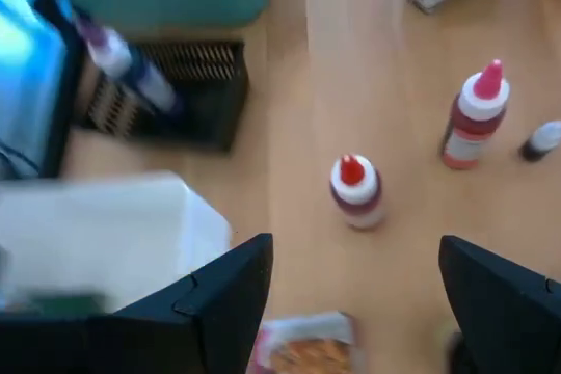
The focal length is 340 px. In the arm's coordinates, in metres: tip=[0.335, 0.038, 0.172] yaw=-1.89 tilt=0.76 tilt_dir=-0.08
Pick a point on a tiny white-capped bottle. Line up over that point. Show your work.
Tiny white-capped bottle: at (545, 139)
Spot straight below the gripper: (387, 294)
Gap right in the picture ≈ 0.129 m
Gap up in the picture ≈ 0.105 m
Picture right, in the arm's axes = (cos(yaw), sin(yaw)) = (cos(-1.89), sin(-1.89)) = (-0.314, -0.949)
Picture up, in the arm's axes = (-sin(yaw), cos(yaw)) = (0.949, -0.314)
Move = gap right * picture right + gap up * picture up = 0.129 * (-0.314, -0.949) + 0.105 * (0.949, -0.314) = (0.059, -0.155) m
Goal = tip + move = (0.335, 0.038) + (0.059, -0.155) = (0.394, -0.117) m
Length of the move = sqrt(0.059^2 + (-0.155)^2) = 0.166 m
Lined up before moving (within 0.02 m)? 0.166 >= 0.02, so no
